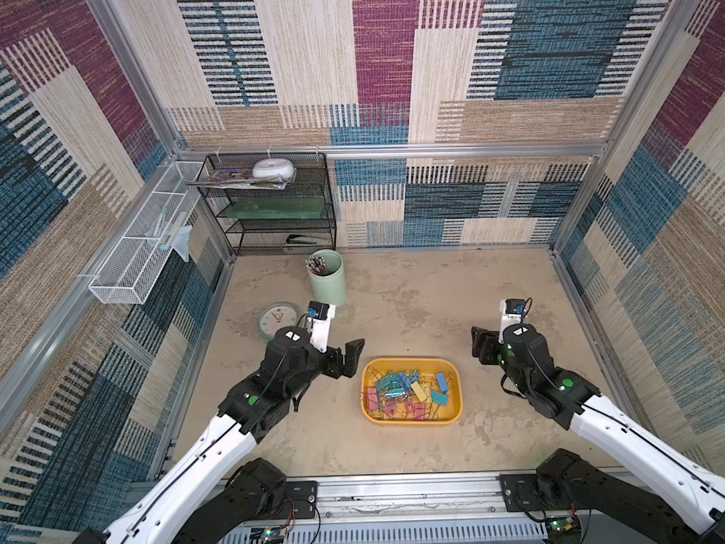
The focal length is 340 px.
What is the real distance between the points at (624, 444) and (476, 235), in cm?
85.1
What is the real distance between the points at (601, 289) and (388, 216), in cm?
69.9
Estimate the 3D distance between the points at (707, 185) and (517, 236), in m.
0.580
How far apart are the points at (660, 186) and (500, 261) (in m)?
0.485
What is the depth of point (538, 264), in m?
1.201
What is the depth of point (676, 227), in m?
0.764
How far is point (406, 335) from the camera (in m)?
1.016
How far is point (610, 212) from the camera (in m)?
0.988
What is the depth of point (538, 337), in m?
0.579
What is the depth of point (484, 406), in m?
0.883
